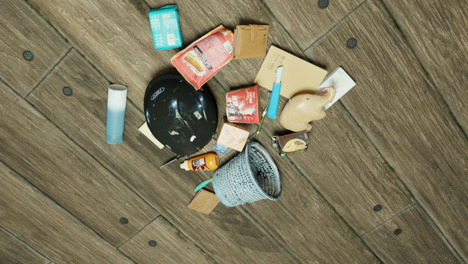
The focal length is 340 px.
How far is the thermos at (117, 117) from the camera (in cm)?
120.4
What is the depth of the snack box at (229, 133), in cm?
119.2
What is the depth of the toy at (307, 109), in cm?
114.5
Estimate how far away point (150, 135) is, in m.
1.24
